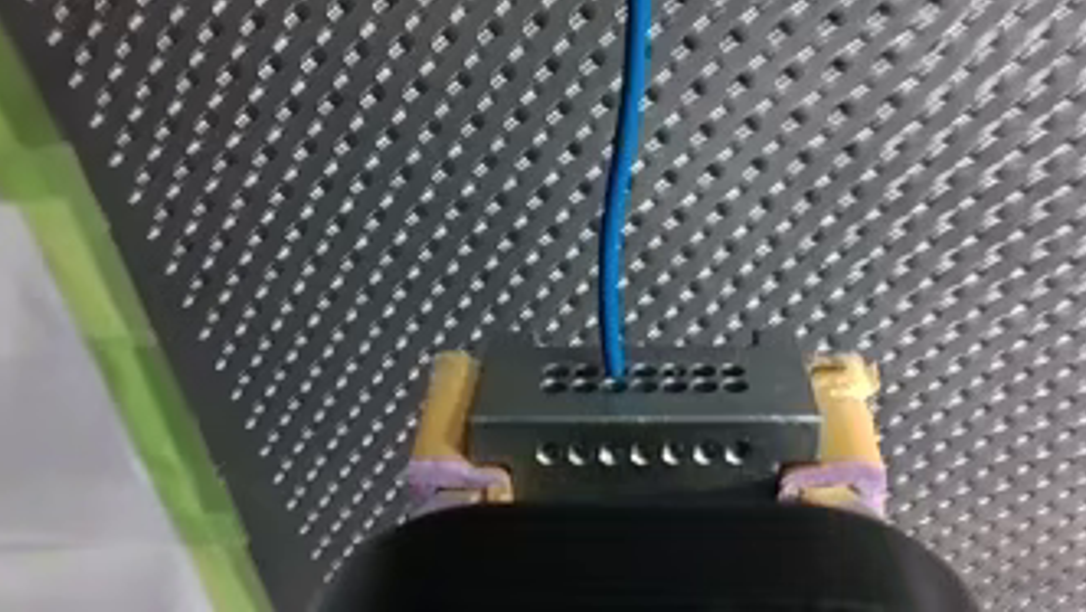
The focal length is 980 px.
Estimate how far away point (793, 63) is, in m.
0.41
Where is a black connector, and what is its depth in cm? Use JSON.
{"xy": [626, 400], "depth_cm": 11.4}
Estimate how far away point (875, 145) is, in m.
0.42
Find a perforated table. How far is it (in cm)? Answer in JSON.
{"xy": [1002, 73], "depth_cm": 40.6}
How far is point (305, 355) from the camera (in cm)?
50.8
